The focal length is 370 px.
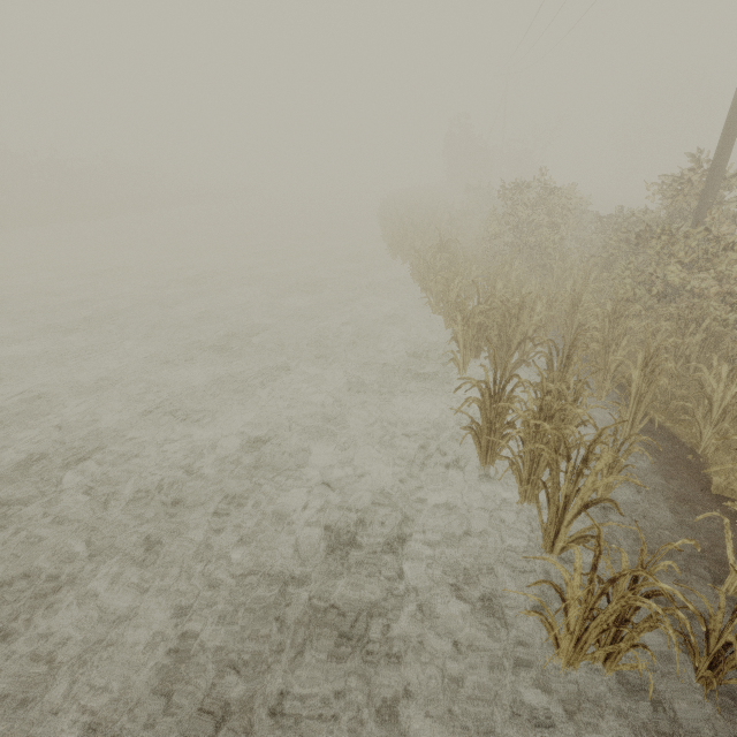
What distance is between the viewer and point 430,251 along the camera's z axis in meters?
12.2

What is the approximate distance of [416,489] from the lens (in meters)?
5.20

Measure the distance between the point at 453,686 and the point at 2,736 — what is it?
12.2 feet

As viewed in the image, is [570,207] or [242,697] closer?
[242,697]

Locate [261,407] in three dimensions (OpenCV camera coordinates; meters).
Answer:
(-2.03, 0.74, 7.04)

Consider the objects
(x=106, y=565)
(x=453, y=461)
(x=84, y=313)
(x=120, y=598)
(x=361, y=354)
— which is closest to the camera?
(x=120, y=598)

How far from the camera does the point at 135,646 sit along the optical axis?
11.6ft

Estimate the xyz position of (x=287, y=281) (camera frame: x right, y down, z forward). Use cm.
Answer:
(-329, -353, 1495)

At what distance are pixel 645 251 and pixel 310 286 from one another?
10614mm

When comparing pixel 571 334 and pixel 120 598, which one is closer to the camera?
pixel 120 598

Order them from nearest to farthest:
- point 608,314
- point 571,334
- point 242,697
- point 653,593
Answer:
point 653,593
point 242,697
point 608,314
point 571,334

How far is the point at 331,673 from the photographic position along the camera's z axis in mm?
3320

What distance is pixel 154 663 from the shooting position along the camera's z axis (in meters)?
3.40

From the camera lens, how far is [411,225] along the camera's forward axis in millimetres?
18031

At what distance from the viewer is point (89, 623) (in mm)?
3713

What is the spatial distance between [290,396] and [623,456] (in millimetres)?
5488

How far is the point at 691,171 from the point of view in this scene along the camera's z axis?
24.9 feet

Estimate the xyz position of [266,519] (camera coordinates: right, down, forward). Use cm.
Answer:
(-132, 196, 478)

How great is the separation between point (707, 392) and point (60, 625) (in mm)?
8760

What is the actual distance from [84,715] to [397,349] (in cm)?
767

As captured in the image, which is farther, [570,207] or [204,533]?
[570,207]

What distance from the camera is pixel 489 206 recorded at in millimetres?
23922
